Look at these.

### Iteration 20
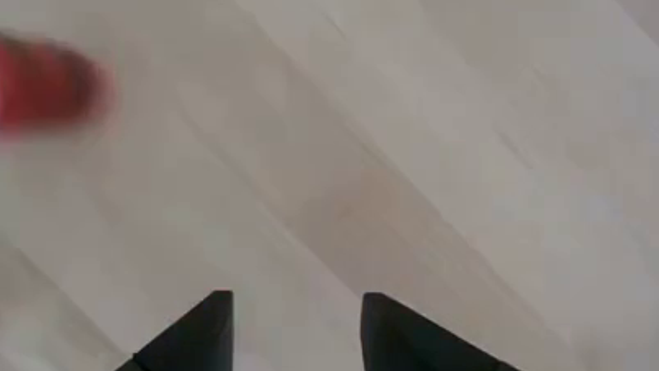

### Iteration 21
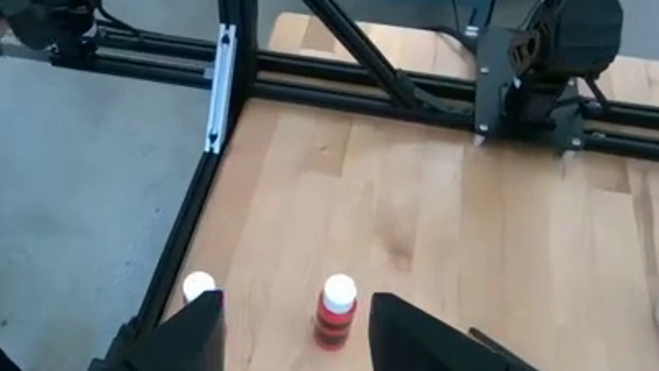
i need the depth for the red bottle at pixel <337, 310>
Around 44.7 cm.
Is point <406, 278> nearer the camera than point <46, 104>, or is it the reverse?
Point <406, 278>.
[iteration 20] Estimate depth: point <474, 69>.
Around 21.0 cm.
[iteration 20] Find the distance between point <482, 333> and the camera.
Around 22.5 cm.
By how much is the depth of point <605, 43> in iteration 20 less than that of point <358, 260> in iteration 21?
36.6 cm.
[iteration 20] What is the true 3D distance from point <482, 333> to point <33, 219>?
Around 19.7 cm.
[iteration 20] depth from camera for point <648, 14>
Around 20.9 cm.
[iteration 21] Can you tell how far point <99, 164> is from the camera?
Around 167.4 cm.
